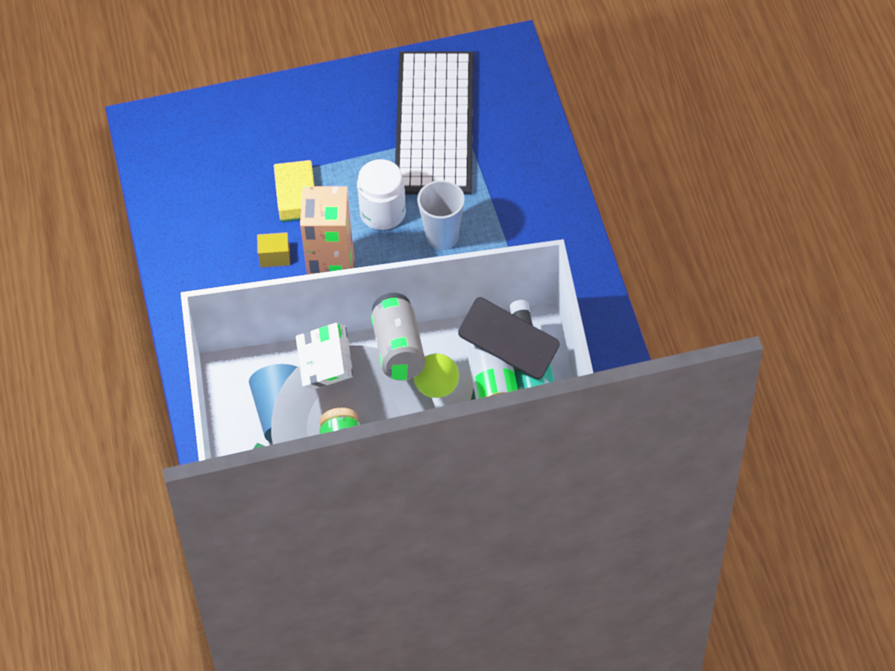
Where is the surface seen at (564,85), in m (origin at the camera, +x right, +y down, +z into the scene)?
(0.252, -0.540, 4.783)

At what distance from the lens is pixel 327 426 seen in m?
3.35

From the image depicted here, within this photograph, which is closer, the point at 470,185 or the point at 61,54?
the point at 470,185

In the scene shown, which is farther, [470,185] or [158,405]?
[158,405]

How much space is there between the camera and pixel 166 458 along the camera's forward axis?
14.137ft

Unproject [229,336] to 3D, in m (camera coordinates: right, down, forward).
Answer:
(-0.348, 0.002, 3.534)

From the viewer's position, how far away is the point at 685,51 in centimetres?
482.6

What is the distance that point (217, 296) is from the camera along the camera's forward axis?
3433 mm

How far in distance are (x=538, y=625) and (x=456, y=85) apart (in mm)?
977

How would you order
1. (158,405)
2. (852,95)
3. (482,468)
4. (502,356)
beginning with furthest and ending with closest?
1. (852,95)
2. (158,405)
3. (502,356)
4. (482,468)

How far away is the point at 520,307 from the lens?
11.517 ft

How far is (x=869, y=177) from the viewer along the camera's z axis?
4637 mm

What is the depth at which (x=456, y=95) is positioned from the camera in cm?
381.2

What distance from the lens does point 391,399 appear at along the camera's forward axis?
3.42 m

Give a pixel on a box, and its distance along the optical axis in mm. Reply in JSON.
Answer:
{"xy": [324, 356], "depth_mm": 3366}

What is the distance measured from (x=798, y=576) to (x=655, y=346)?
1.857ft

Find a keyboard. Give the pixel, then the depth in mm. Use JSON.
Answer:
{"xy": [435, 118], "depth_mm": 3789}

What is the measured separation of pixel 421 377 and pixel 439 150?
0.54 metres

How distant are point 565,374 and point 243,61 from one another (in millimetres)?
1597
